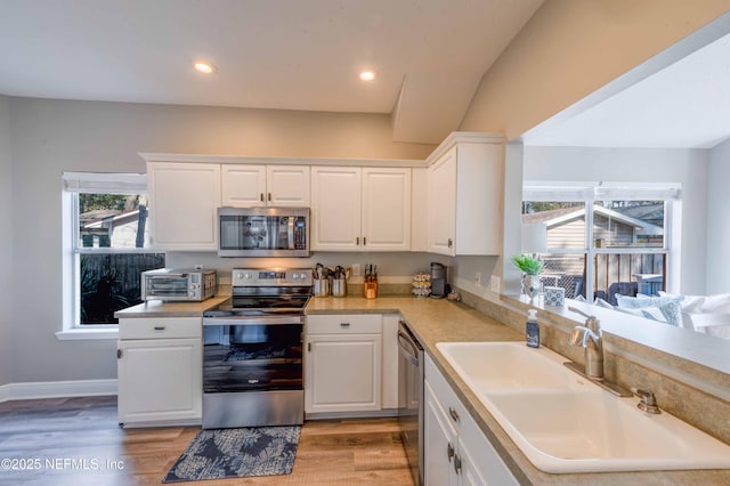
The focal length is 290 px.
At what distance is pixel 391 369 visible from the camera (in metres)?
2.41

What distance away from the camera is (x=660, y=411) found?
96 centimetres

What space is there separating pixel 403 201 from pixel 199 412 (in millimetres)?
2406

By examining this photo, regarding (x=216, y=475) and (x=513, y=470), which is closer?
(x=513, y=470)

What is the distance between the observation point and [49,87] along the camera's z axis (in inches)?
100.0

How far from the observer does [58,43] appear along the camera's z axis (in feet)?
6.50

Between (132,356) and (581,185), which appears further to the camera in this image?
(581,185)

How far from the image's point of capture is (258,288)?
2.76 m

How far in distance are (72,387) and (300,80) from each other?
137 inches

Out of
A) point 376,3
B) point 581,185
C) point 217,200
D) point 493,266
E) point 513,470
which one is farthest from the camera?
point 581,185

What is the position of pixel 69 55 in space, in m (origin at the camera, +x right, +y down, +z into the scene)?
(-2.12, -1.34, 2.11)

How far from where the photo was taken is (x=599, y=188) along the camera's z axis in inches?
132

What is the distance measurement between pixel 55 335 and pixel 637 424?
4.20 m

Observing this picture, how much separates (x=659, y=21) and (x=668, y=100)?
6.52ft

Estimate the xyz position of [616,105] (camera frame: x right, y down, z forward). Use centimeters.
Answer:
(203, -111, 238)

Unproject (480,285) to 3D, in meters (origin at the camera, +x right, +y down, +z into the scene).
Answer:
(0.92, 0.34, 2.34)

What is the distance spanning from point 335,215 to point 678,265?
3.84 m

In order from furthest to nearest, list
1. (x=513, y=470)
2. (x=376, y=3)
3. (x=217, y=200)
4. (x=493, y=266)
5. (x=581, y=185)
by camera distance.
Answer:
(x=581, y=185), (x=217, y=200), (x=493, y=266), (x=376, y=3), (x=513, y=470)

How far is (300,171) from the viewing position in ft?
8.77

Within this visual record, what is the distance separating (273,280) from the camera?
2771 mm

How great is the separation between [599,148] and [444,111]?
6.45 feet

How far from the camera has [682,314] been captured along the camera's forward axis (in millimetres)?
2646
